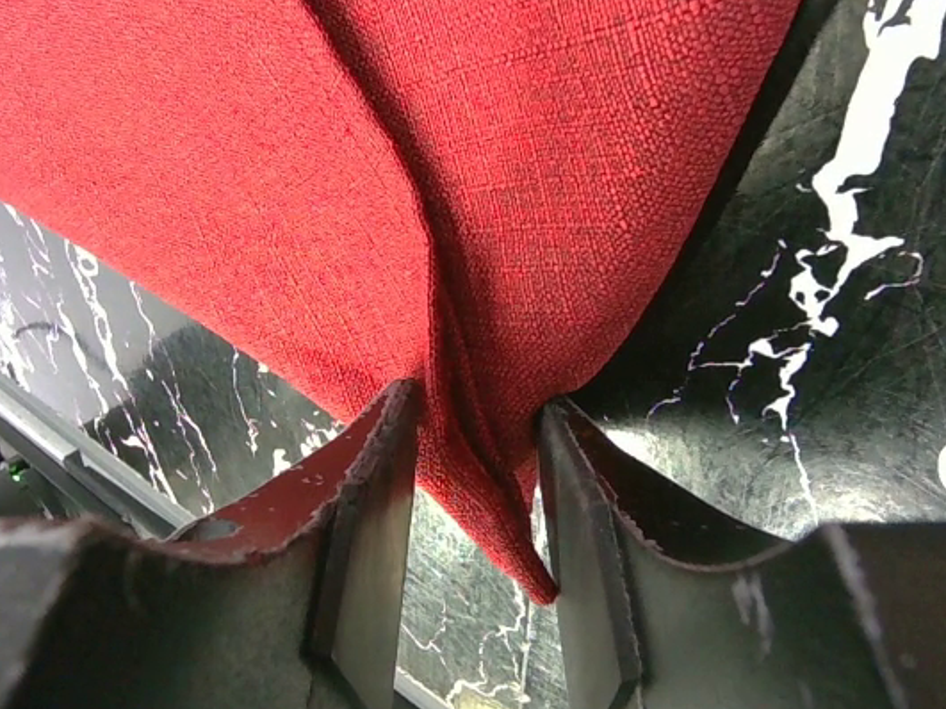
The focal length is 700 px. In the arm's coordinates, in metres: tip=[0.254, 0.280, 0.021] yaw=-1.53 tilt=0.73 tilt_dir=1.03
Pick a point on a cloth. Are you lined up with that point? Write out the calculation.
Cloth: pixel (398, 127)
Spot straight below the gripper: (471, 403)
Offset right in the image: about -0.012 m
Offset up in the image: about 0.059 m
Image right, in the arm's axes = (cos(yaw), sin(yaw)) = (cos(-1.53), sin(-1.53)) = (0.041, -0.999)
Image up, in the arm's axes = (-sin(yaw), cos(yaw)) = (0.999, 0.041)
Move = offset right * image right + offset up * image up = -0.012 * (0.041, -0.999) + 0.059 * (0.999, 0.041) = (0.058, 0.014) m
New position = tip + move = (0.254, 0.280) + (0.058, 0.014) = (0.312, 0.294) m
Distance to move = sqrt(0.058^2 + 0.014^2) = 0.060 m
Lined up (within 0.02 m)? 0.060 >= 0.02, so no
